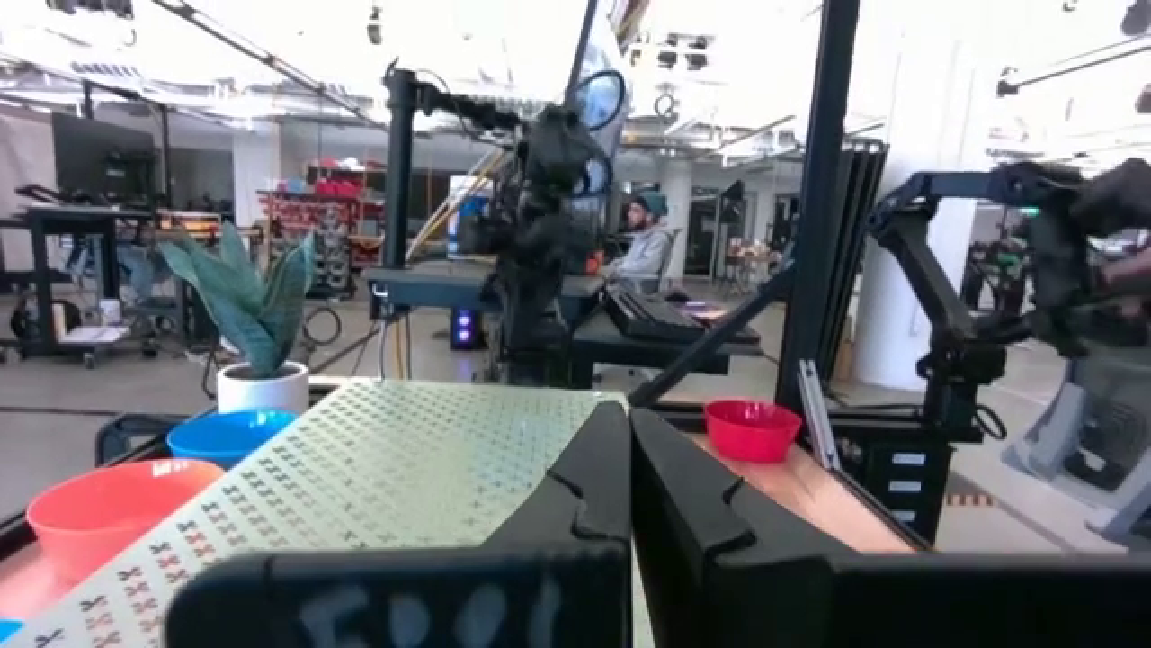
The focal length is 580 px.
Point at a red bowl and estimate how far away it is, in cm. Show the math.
Pixel: (765, 438)
Endpoints: (706, 426), (795, 436)
Size in pixels = sqrt((795 - 706)^2 + (436 - 426)^2) = 90 px
Physical size: about 9.3 cm
Depth = focal length * physical size / size in pixels = 580 * 9.3 / 90 = 59.9 cm
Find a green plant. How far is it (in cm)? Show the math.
Pixel: (254, 303)
Endpoints: (210, 315), (311, 239)
Size in pixels = sqrt((311 - 210)^2 + (315 - 239)^2) = 126 px
Physical size: about 12.9 cm
Depth = focal length * physical size / size in pixels = 580 * 12.9 / 126 = 59.4 cm
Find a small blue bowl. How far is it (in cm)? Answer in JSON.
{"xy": [218, 438], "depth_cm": 57.2}
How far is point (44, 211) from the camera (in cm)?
292.9
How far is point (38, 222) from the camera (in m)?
2.962
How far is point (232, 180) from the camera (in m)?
4.294
